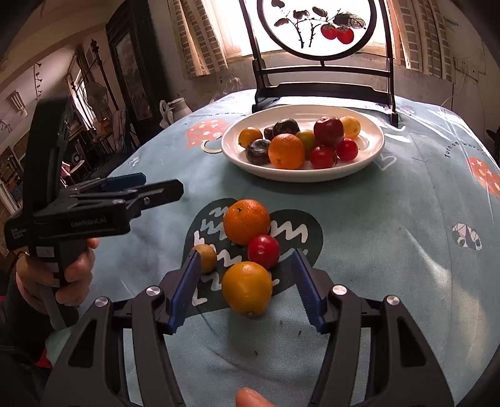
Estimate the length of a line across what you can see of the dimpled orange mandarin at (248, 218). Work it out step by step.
Physical size ≈ 4.3 cm
Edges: (225, 233), (266, 209)
Size in the image = √((266 − 225)² + (233 − 209)²) = 48 px
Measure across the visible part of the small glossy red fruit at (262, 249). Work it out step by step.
Physical size ≈ 2.8 cm
Edges: (249, 242), (279, 258)
Size in the image = √((279 − 249)² + (258 − 242)²) = 34 px
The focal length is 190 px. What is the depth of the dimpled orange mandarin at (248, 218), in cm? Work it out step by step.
Distance from the camera = focal length × physical size / size in the image = 190 × 4.3 / 48 = 17.0 cm
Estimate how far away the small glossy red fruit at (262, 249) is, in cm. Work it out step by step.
Distance from the camera = focal length × physical size / size in the image = 190 × 2.8 / 34 = 15.6 cm
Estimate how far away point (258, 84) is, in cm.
43.9
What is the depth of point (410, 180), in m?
0.179
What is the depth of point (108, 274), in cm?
18.7
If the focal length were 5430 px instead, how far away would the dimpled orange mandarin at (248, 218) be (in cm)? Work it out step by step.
Distance from the camera = focal length × physical size / size in the image = 5430 × 4.3 / 48 = 486.4 cm
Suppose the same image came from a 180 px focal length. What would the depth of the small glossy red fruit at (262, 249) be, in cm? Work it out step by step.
Distance from the camera = focal length × physical size / size in the image = 180 × 2.8 / 34 = 14.8 cm
